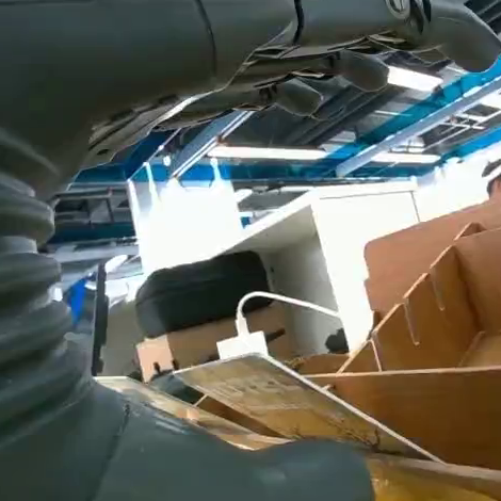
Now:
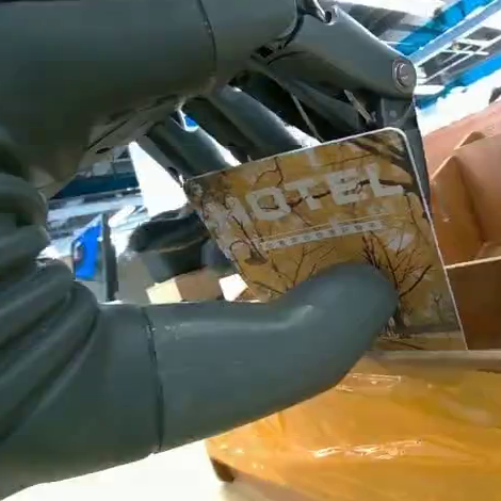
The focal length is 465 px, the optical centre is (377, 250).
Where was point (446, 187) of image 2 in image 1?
[443, 277]
